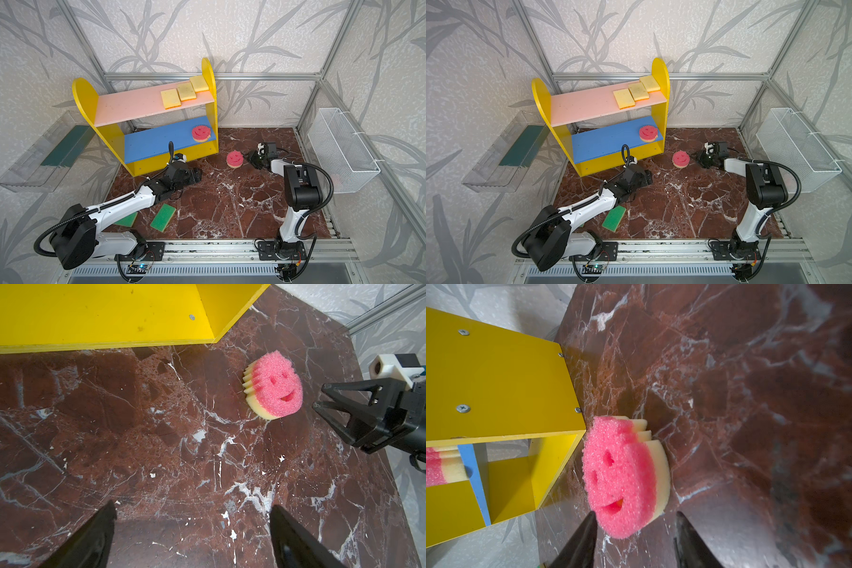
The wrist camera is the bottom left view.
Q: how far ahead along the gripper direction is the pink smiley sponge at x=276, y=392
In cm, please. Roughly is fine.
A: About 21cm.
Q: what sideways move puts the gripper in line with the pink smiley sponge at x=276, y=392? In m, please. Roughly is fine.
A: 0.14m to the right.
